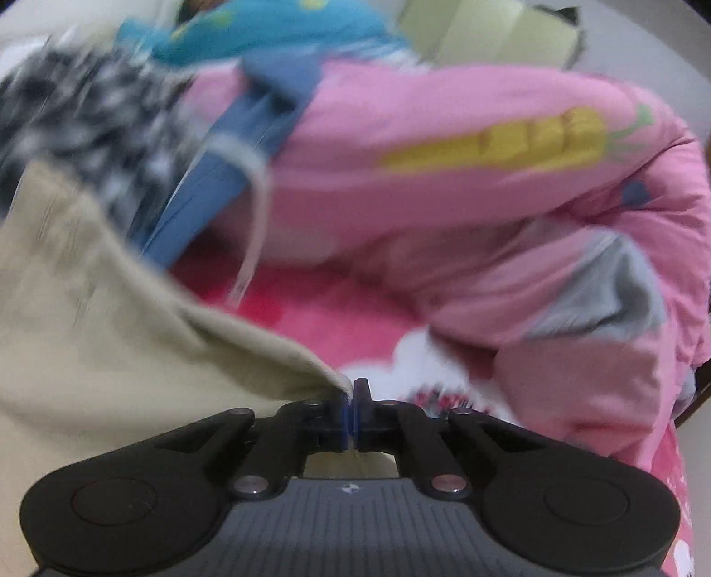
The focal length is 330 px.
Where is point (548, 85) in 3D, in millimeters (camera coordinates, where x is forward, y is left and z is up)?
(290, -222, 238)

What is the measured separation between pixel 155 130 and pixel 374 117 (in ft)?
0.732

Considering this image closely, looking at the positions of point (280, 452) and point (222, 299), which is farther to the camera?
point (222, 299)

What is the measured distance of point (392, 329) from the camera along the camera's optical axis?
0.371 metres

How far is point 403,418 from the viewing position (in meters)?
0.092

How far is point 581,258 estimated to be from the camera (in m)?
0.291

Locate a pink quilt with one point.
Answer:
(444,213)

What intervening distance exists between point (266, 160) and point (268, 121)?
0.124 feet

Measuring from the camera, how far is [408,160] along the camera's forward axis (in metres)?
0.303

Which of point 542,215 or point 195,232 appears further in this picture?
point 542,215

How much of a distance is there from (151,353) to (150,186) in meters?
0.189

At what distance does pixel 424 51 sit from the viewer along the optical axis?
1.635 meters

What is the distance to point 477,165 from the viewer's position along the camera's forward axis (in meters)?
0.310

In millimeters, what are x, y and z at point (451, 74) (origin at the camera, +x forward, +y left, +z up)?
(293, -101, 227)

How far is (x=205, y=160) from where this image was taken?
279 mm

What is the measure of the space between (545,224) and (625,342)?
158 millimetres

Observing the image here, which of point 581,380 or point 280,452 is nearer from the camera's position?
point 280,452

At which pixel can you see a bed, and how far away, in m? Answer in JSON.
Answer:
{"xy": [336, 321], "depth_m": 0.344}

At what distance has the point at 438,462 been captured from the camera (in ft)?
0.210
